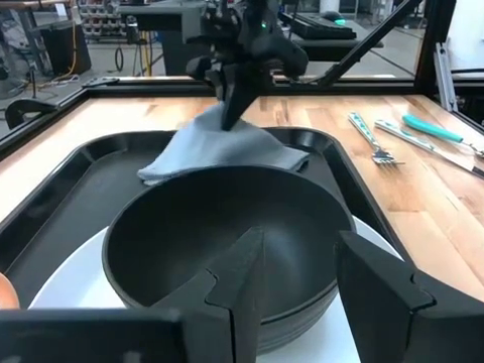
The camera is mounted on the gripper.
Prompt: What is the depth gap between the gripper fingertips and the bowl at pixel column 218, row 232, along the approach direction only in centimetres? Round it. Tell me briefly.
Response: Around 15 cm to go.

Prompt: On which side, left or right, of the fingers is the bowl at pixel column 218, row 232? Tell me briefly.
Response: The bowl at pixel column 218, row 232? left.

